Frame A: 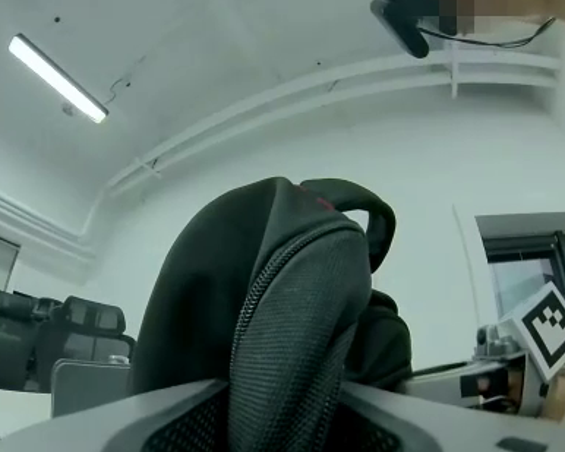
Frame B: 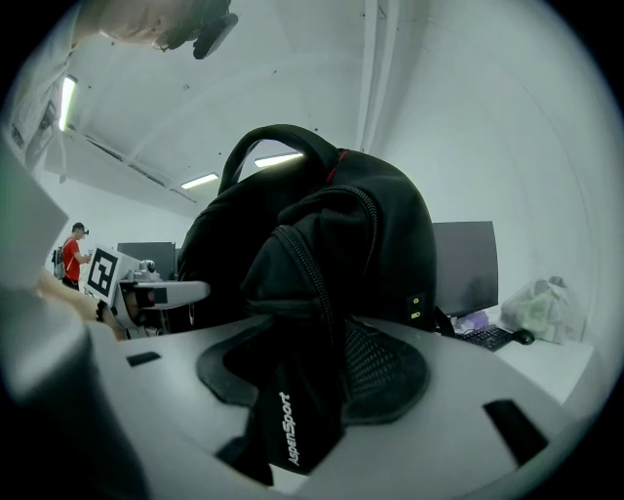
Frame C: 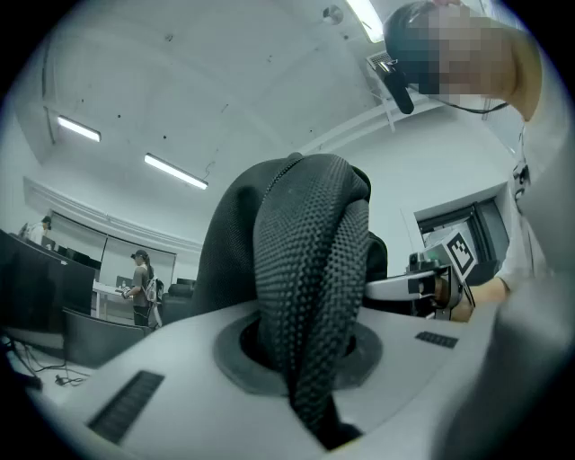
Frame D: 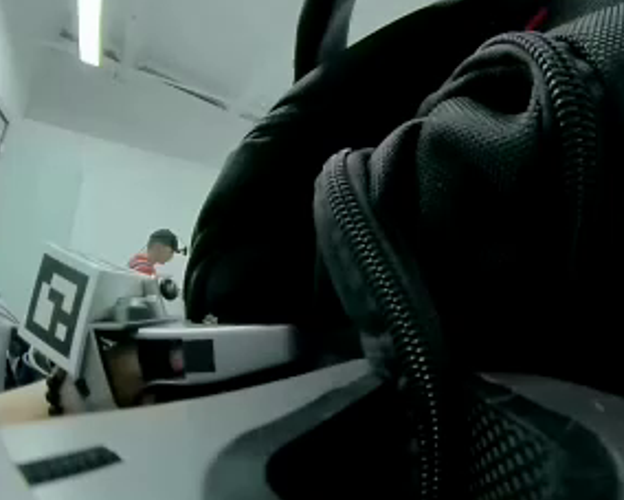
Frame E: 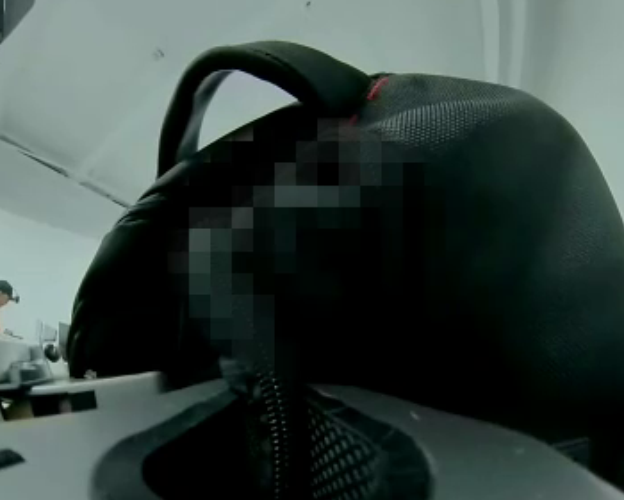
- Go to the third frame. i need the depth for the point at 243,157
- 2.1 metres
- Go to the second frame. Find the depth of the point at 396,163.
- 1.5 metres
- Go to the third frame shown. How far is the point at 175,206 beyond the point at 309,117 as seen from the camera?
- 0.9 metres
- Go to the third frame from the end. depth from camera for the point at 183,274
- 2.5 metres
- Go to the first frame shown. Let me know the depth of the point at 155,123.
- 2.2 metres
